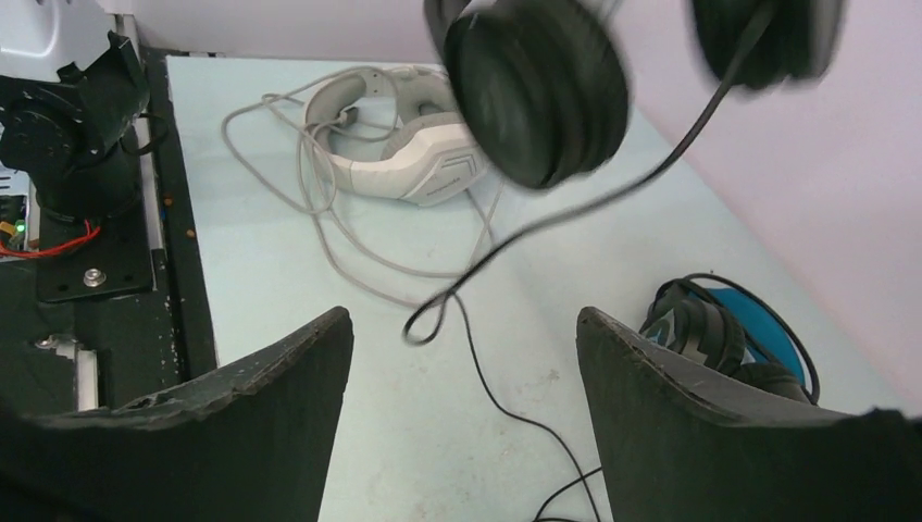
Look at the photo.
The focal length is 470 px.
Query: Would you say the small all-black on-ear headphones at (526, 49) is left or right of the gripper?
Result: Right
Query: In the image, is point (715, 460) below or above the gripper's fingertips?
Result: Below
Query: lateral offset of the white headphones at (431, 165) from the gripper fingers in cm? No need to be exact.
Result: 3 cm to the left
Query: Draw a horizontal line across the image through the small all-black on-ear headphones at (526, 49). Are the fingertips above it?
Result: No
